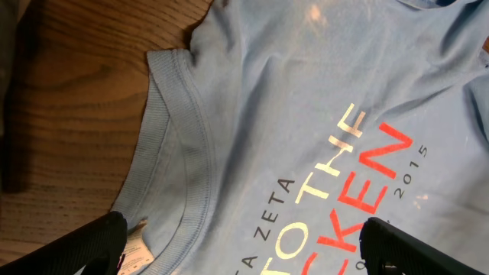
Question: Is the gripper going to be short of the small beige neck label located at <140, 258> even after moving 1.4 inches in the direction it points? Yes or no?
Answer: Yes

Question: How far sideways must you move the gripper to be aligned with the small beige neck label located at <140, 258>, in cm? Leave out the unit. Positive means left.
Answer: 7.4

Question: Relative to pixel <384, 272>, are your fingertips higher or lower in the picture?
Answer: Higher

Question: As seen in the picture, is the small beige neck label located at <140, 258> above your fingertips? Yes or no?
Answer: No

